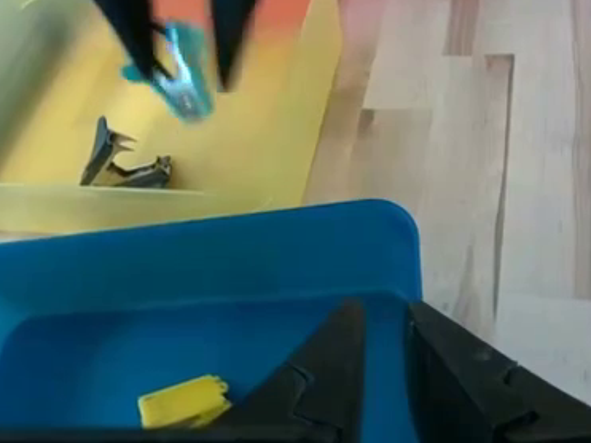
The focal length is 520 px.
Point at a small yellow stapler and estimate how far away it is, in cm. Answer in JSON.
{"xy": [187, 402], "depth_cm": 23.4}
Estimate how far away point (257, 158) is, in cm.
30.7
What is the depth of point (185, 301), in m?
0.273
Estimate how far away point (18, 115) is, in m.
0.382
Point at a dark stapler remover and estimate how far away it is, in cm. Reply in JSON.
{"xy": [99, 153], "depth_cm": 29.7}
